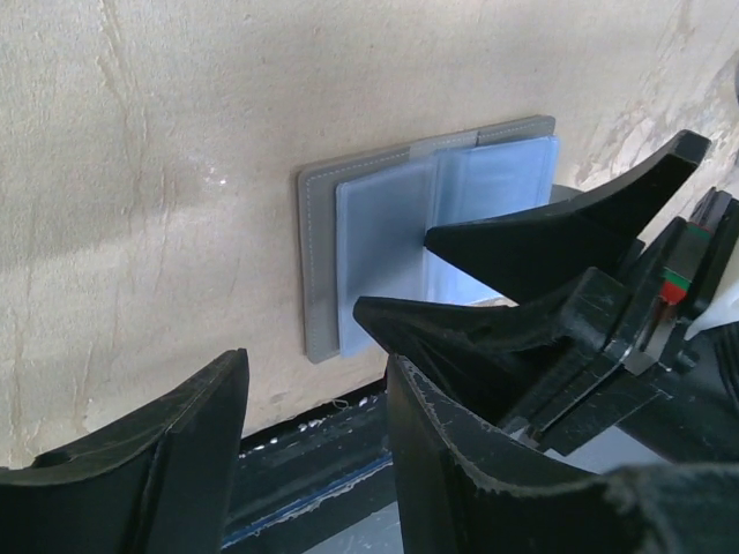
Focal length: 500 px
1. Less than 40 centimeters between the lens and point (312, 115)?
Yes
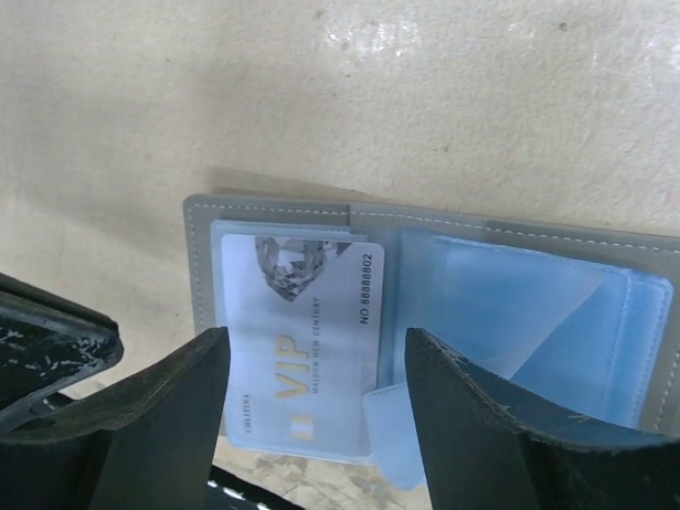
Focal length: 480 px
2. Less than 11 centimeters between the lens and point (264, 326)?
No
